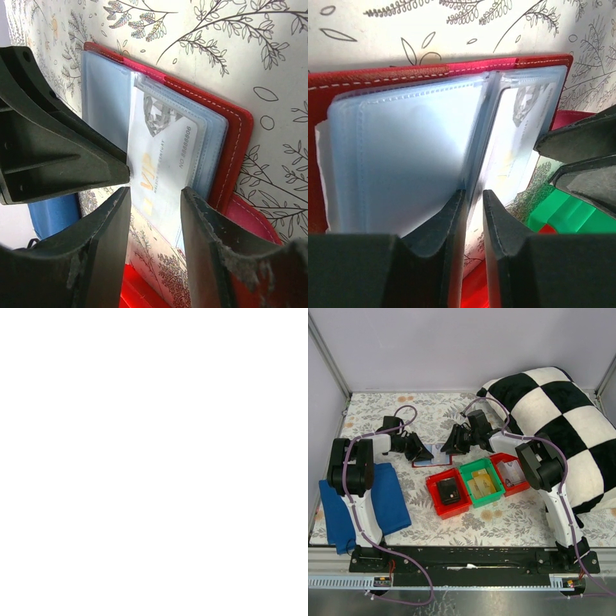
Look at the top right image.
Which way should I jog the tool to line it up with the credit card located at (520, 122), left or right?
right
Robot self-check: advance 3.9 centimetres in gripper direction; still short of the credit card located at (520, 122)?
No.
